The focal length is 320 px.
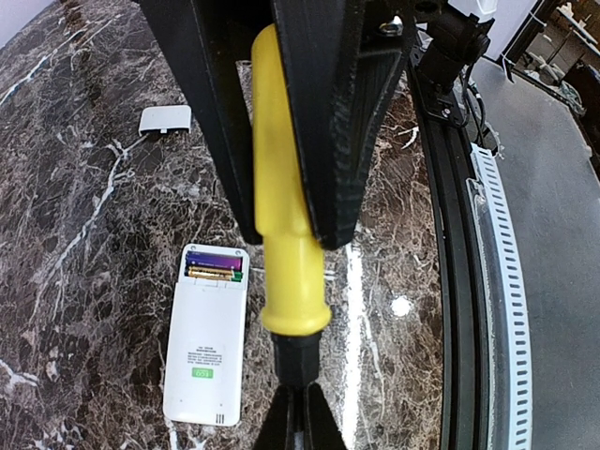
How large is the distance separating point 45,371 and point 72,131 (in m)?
0.249

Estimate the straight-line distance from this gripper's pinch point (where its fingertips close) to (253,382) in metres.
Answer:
0.148

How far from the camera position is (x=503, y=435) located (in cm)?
22.3

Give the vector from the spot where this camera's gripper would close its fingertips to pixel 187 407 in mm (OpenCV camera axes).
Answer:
(-75, 70, 97)

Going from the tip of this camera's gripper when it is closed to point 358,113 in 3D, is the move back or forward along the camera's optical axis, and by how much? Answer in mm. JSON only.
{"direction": "back", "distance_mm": 19}

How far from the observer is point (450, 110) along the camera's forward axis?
1.347 ft

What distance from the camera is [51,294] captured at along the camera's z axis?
0.215m

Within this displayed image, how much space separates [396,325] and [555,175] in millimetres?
437

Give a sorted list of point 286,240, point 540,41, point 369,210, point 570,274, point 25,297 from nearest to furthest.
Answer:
point 286,240 < point 25,297 < point 369,210 < point 570,274 < point 540,41

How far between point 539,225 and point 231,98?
0.459 metres

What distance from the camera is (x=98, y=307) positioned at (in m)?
0.222

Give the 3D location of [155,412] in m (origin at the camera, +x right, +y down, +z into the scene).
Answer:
(-0.102, 0.137, 0.196)

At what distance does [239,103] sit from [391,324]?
9.57 inches

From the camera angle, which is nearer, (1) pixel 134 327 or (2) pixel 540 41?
(1) pixel 134 327

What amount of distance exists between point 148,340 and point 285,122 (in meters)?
0.217

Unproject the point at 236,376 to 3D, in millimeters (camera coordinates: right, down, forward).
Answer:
(-39, 105, 206)

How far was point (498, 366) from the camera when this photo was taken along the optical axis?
0.256 meters

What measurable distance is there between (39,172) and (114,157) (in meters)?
0.090

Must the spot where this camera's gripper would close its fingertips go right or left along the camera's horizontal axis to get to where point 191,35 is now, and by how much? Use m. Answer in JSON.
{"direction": "left", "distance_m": 0.025}

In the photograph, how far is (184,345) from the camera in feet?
0.686

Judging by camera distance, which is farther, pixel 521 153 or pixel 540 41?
pixel 540 41

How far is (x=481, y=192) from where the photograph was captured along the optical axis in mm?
353

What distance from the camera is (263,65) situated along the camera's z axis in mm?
66

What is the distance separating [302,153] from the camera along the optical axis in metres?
0.064

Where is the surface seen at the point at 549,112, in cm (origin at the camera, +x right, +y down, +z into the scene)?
(58.8, -26.1, 53.8)

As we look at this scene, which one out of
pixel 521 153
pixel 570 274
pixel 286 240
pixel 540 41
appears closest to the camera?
pixel 286 240
